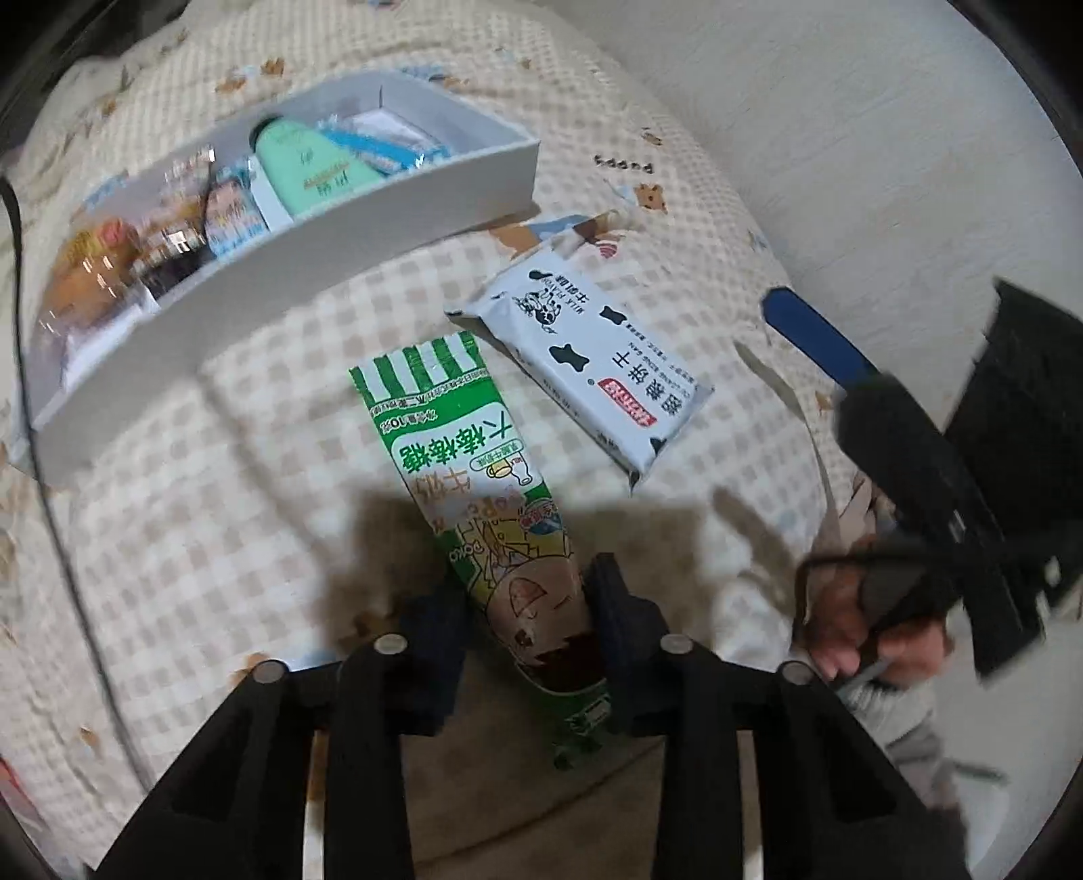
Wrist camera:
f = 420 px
Q1. Putting the long green-and-white candy packet at pixel [468, 474] and the mint-green bottle at pixel [305, 166] in a lunchbox without changing their sideways order in the image, on which side does the mint-green bottle at pixel [305, 166] end up: left or right?
A) left B) right
A1. A

Q2. Measuring distance in pixels from the image's bottom edge, which of the mint-green bottle at pixel [305, 166] or the long green-and-white candy packet at pixel [468, 474] is closer?
A) the long green-and-white candy packet B) the mint-green bottle
A2. A

Q3. If the gripper were directly over the mint-green bottle at pixel [305, 166] but should be over the white cow-print biscuit packet at pixel [589, 366], which way should it shift to correct the error, right or left?
A) left B) right
A3. B

